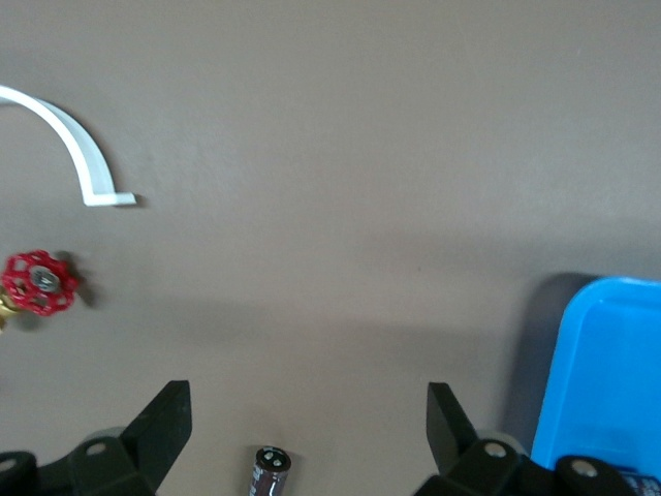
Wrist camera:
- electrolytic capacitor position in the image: (270, 474)
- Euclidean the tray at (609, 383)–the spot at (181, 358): 347 mm
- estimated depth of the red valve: 285 mm
